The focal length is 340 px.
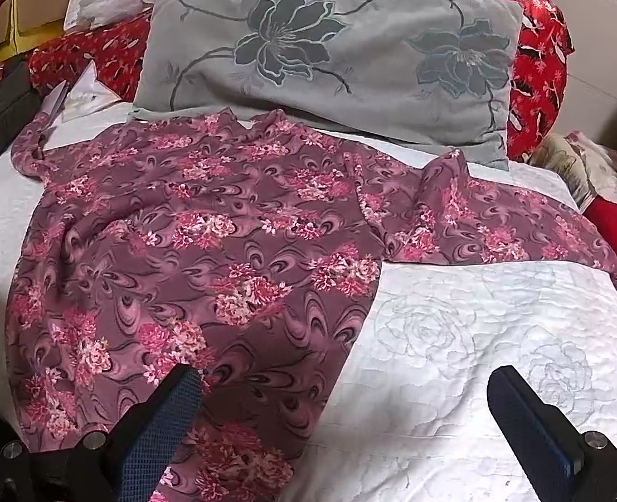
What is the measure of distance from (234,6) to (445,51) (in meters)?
0.325

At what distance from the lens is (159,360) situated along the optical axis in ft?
0.662

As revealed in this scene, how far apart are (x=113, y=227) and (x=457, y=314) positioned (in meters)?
0.305

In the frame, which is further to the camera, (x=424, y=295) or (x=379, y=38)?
(x=379, y=38)

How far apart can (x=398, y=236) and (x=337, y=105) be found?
0.827 feet

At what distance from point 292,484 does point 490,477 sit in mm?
130

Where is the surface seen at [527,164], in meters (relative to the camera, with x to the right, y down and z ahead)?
(0.408, -0.170, 0.538)

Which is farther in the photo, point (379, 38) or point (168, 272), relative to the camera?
point (379, 38)

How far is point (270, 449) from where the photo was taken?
0.588 feet

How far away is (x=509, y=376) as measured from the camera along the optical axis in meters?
0.087

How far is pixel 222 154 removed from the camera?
1.311ft

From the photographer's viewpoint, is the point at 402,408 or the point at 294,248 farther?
the point at 294,248

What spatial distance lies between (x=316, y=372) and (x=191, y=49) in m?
0.507

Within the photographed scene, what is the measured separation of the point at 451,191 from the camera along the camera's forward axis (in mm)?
348

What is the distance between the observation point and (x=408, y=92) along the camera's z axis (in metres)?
0.433

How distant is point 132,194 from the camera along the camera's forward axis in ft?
0.983

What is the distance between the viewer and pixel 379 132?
466mm

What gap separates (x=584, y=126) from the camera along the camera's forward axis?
0.664m

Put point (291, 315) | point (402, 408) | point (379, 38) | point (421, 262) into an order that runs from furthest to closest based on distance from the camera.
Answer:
1. point (379, 38)
2. point (421, 262)
3. point (291, 315)
4. point (402, 408)

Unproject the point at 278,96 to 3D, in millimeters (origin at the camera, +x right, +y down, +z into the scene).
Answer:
(-47, -227, 468)

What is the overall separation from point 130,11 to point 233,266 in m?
0.783

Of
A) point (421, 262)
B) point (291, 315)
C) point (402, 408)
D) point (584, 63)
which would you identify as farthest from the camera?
point (584, 63)

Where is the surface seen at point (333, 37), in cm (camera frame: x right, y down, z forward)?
(2.9, -30.3, 42.0)
